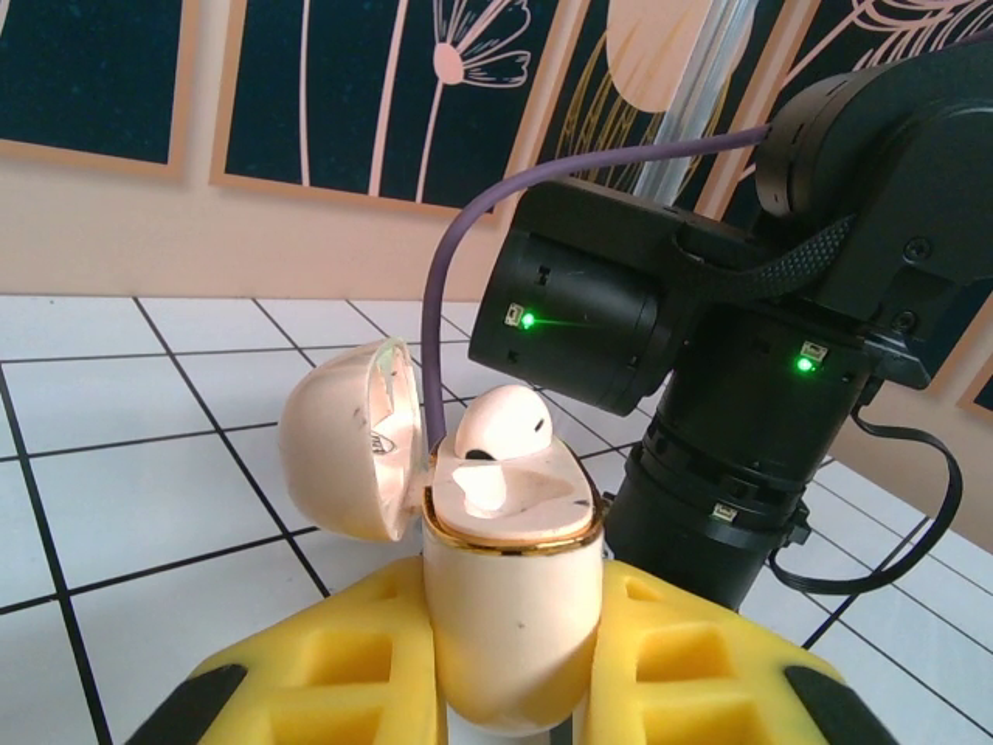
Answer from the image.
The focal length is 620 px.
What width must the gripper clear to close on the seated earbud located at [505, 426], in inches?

My estimate is 0.5 inches.

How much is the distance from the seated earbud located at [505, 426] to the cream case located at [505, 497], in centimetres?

approx 1.0 centimetres

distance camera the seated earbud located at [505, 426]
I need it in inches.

I'd say 3.2 inches.

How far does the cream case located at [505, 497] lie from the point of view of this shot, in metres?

Around 0.074 metres.

